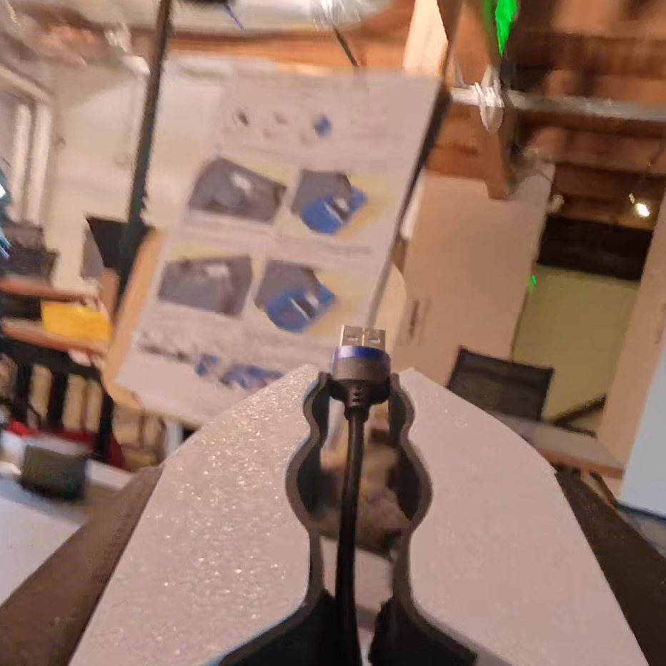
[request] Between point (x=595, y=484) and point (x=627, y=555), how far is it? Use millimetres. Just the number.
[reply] 5276
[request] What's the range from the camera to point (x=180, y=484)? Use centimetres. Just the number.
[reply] 9
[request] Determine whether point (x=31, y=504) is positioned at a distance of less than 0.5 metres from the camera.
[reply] no
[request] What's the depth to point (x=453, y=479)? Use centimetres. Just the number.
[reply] 9
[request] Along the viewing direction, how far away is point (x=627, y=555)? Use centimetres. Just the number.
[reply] 7
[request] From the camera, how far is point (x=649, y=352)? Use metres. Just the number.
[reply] 4.54
